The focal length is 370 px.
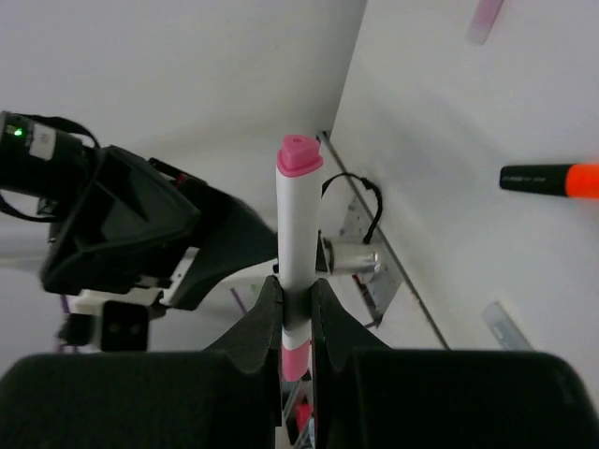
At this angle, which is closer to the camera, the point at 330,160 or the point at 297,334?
the point at 297,334

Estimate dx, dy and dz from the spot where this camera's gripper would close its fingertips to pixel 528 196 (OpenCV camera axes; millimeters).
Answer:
(214, -52, 198)

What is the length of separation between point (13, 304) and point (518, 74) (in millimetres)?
1143

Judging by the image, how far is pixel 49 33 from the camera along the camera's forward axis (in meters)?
0.60

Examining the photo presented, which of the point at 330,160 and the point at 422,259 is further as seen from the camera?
the point at 330,160

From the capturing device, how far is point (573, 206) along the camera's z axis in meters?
0.31

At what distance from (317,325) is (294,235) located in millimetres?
28

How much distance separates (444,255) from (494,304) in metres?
0.09

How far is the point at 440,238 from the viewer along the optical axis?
1.534ft

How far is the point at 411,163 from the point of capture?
518 millimetres

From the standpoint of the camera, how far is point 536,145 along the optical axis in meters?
0.34

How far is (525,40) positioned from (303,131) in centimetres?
54.7

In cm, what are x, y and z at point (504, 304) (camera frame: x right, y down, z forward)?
(20.5, 7.8, 37.6)

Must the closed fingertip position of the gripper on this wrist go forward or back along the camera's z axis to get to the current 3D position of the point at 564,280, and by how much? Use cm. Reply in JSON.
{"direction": "forward", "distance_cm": 16.7}

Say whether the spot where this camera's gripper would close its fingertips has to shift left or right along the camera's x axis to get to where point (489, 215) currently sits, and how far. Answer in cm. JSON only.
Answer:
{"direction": "right", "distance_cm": 19.9}

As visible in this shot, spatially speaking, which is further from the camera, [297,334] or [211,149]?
[211,149]

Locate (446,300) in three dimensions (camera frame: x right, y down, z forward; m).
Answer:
(0.176, 0.090, 0.460)

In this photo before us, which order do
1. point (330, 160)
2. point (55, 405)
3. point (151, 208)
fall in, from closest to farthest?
point (55, 405)
point (151, 208)
point (330, 160)

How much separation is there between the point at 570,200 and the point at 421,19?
31.5cm

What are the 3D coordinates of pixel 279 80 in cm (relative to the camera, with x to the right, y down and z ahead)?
(-5.5, -30.4, 75.2)

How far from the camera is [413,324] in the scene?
1.711 ft

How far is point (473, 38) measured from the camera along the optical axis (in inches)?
15.79

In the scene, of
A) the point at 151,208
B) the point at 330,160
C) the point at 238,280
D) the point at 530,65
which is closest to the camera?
the point at 151,208

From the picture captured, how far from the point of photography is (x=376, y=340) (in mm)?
87

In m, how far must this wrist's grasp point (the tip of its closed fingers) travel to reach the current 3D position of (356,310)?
0.56

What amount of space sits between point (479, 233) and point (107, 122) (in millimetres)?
697

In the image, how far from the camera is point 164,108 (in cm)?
72.7
